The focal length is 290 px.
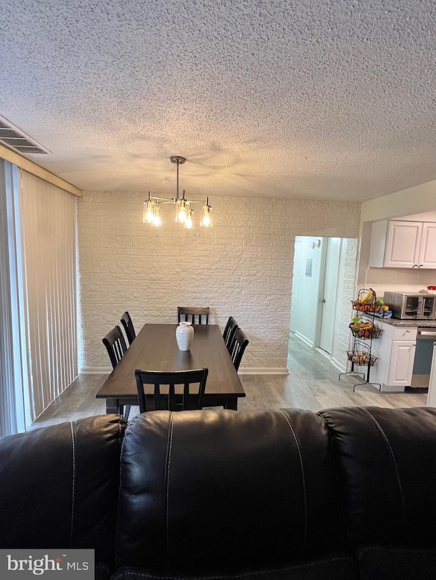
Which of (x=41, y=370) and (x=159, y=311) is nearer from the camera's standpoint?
(x=41, y=370)

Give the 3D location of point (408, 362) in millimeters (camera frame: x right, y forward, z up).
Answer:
(2279, 3414, -864)

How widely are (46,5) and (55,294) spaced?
2.66m

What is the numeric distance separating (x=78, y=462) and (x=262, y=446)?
59cm

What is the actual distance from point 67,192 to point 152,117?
2177 mm

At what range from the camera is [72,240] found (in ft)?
11.4

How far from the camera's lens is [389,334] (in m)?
3.43

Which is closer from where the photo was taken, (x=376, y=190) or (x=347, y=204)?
(x=376, y=190)

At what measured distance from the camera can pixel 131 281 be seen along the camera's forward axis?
3.73m

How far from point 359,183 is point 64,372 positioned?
3.78 meters

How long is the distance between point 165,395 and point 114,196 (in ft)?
9.18

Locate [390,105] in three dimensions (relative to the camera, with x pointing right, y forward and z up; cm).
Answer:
(84, 139, 90)

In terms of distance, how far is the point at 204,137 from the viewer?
185 cm

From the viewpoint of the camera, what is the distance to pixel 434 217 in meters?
3.61

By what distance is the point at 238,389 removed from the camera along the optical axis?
178 cm

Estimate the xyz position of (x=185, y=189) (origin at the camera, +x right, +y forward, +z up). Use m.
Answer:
(-0.39, 3.41, 1.21)

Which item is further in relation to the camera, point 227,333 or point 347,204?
point 347,204

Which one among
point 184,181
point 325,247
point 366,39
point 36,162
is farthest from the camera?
point 325,247

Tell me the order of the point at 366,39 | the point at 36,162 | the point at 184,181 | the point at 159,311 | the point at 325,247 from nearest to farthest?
1. the point at 366,39
2. the point at 36,162
3. the point at 184,181
4. the point at 159,311
5. the point at 325,247

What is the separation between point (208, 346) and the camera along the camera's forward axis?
2619 mm

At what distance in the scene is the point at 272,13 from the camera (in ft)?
2.89

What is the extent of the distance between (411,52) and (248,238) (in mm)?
2792

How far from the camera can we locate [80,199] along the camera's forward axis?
3.57m
